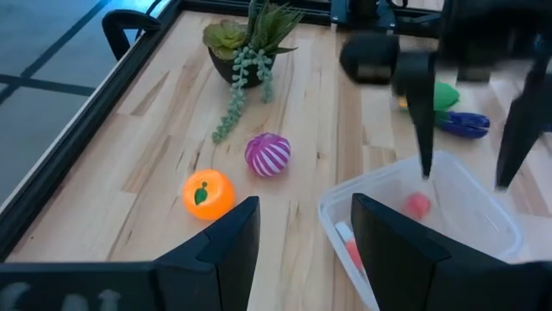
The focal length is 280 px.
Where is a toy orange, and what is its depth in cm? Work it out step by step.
Pixel: (208, 189)
Edges: (188, 209), (227, 179)
Apparent span = sqrt((227 - 188)^2 + (209 - 179)^2) = 49 px
True span ≈ 4.8 cm
Distance = focal length * true span / apparent span = 280 * 4.8 / 49 = 27.4 cm
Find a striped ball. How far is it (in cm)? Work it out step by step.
Pixel: (269, 148)
Edges: (245, 155), (290, 155)
Apparent span = 290 - 245 = 45 px
True span ≈ 5.2 cm
Distance = focal length * true span / apparent span = 280 * 5.2 / 45 = 32.4 cm
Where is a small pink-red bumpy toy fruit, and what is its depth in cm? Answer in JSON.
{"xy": [418, 203], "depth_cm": 31.1}
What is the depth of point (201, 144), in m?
0.37
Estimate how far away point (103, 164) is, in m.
0.35
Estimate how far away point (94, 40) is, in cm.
210.4
